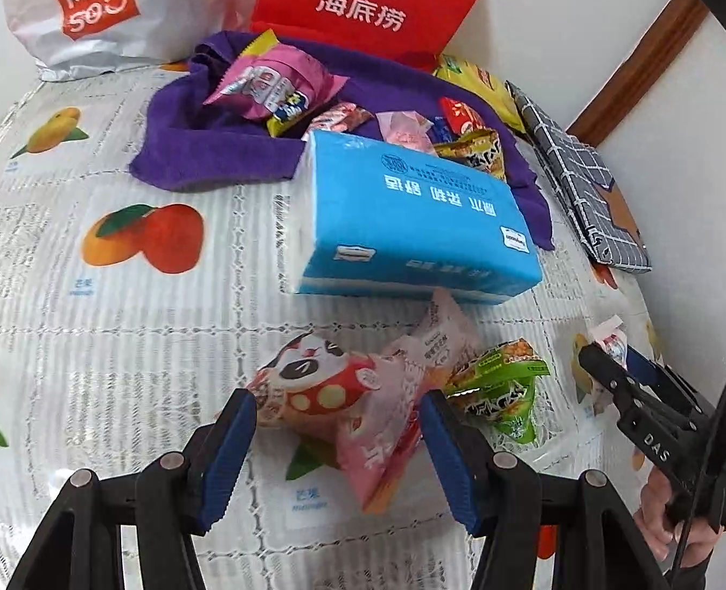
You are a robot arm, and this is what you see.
How far back is point (271, 275) relative to point (381, 444), as seen by the camera in inches? -> 2.7 inches
please estimate depth for point (353, 473)
(in inches) -> 4.6 inches
Work out how far point (342, 69) is from the camera's viewpoint. (in inches) -> 12.4 inches
